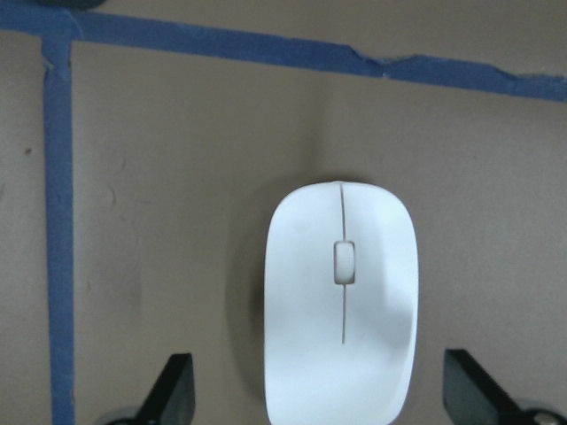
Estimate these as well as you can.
Q1. Give the straight-line distance between the mouse located at x=341, y=285 and the tool tip. Answer in m. Use a full sentence.
A1. Measured from the fingertips, the mouse located at x=341, y=285 is 0.034 metres away.

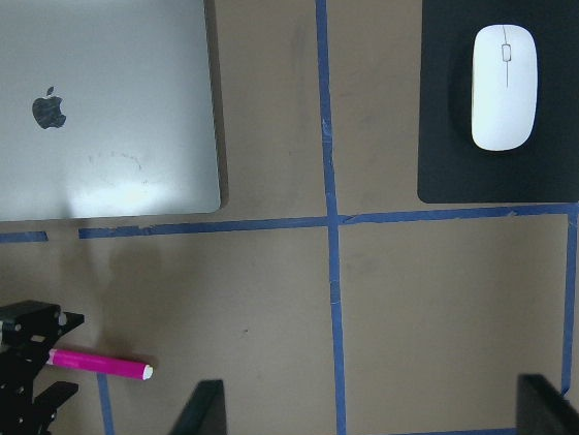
Q2. Give the straight-line distance between the mouse located at x=506, y=69 and the tool tip. Answer in m. Use a full sentence.
A2. Measured from the fingertips, the mouse located at x=506, y=69 is 0.358 metres away.

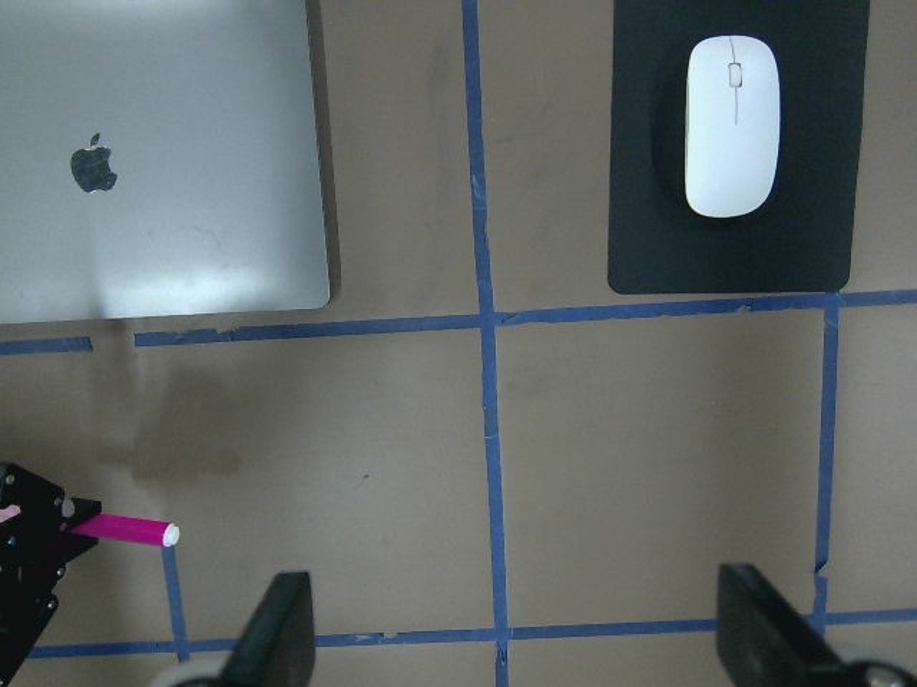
Q3. Give the straight-line distance between the mouse located at x=734, y=79 and the tool tip. Answer in m. Use a full sentence.
A3. Measured from the fingertips, the mouse located at x=734, y=79 is 0.375 metres away.

